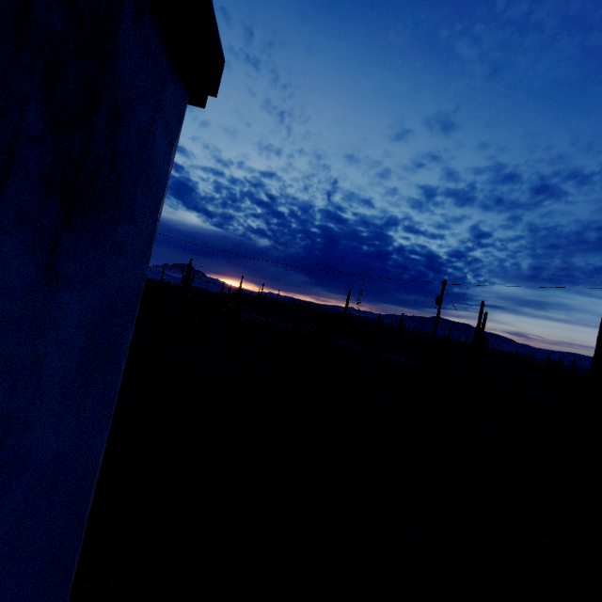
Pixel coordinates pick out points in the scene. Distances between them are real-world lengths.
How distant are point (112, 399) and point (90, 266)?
0.61 meters

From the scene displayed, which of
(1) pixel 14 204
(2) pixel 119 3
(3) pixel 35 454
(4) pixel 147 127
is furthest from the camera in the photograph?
(4) pixel 147 127

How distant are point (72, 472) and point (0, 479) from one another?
36cm

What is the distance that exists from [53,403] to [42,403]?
0.15ft

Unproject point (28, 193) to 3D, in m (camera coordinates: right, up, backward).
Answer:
(-0.59, 0.23, -0.65)

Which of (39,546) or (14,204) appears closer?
(14,204)

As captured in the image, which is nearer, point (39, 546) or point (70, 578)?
point (39, 546)

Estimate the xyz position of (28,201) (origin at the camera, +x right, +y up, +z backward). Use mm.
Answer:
(-591, 216, -654)

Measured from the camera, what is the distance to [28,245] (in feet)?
2.23

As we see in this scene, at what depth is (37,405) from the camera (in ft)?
2.67

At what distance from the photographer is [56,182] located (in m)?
0.72

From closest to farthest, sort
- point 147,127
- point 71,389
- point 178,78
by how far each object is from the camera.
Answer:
point 71,389, point 147,127, point 178,78

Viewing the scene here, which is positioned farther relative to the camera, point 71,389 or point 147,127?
point 147,127

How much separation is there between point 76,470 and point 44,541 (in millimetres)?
203

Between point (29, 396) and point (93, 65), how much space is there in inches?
33.7

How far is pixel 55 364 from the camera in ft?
2.78

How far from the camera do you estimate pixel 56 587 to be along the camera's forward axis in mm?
1119

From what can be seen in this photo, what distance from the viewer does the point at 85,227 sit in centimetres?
85

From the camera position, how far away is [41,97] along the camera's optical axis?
2.07 ft

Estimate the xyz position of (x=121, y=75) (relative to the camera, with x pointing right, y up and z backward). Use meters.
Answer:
(-0.51, 0.64, -0.86)

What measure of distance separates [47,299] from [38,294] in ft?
0.11

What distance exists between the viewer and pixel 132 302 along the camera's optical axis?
1.21 meters

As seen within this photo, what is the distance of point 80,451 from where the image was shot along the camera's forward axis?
3.52 feet
